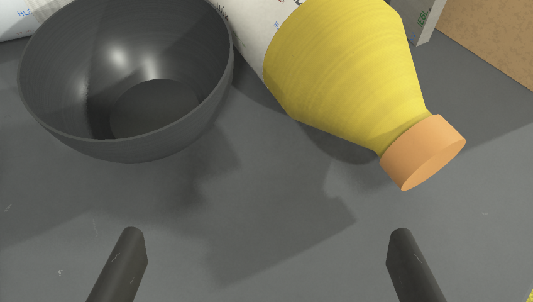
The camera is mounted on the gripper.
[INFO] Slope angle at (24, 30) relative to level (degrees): 63
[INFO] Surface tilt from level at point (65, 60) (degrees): 71
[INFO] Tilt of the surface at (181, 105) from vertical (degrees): 90
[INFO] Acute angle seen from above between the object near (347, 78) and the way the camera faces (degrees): 29
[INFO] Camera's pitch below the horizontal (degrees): 60
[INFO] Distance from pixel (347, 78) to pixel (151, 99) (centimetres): 11
